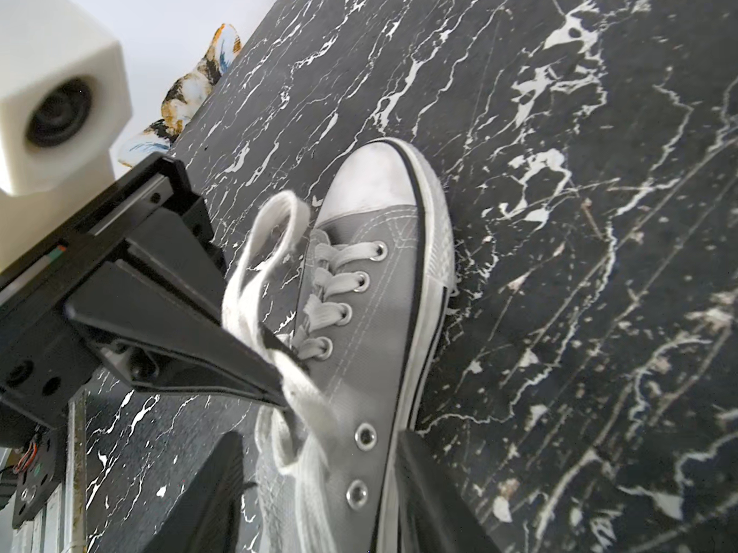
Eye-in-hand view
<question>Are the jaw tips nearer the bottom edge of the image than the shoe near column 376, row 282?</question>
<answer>yes</answer>
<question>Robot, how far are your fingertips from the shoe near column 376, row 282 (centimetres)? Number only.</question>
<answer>7.8</answer>
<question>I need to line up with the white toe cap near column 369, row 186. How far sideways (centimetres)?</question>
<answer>right: 2.0</answer>
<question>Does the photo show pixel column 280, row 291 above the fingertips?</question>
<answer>yes</answer>
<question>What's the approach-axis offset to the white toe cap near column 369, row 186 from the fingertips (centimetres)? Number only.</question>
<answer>12.3</answer>
